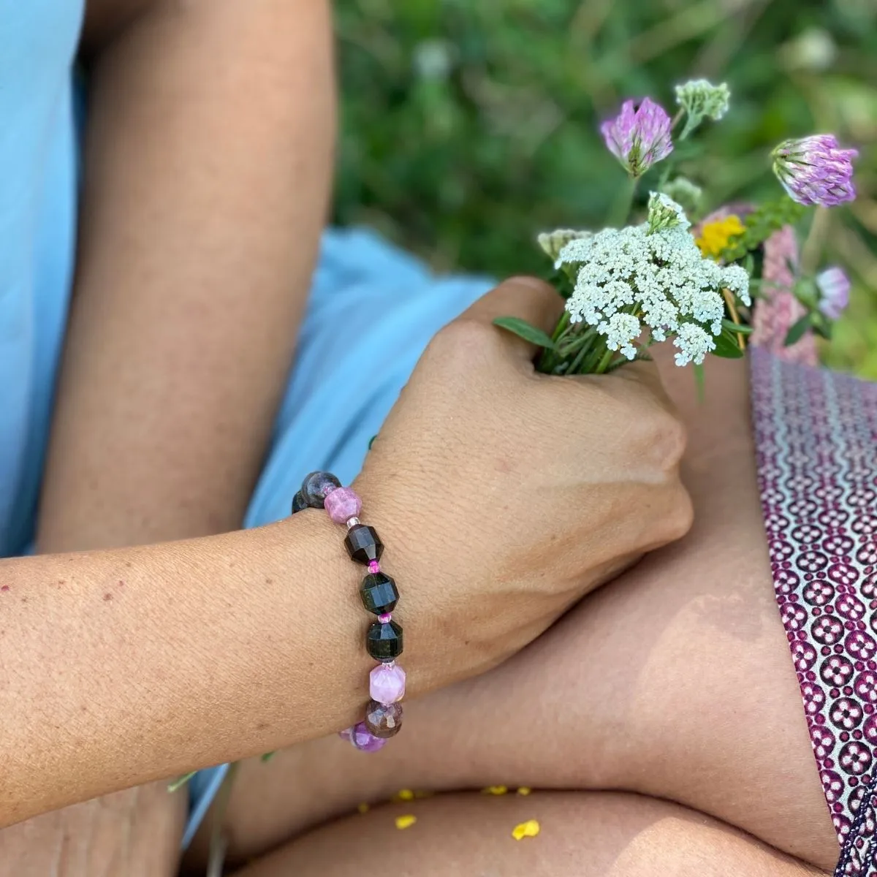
For my lab report, what is the width of the queen anne's lace flower at (652, 285)? Tell me briefly.
=> That'd be about 4.8 centimetres.
Can u tell how long the beaded bracelet at (373, 604) is
Tell me briefly.
=> Probably 6.8 centimetres.
Let me know the depth of the queen anne's lace flower at (652, 285). Tell me briefly.
=> 35.2 centimetres, roughly.
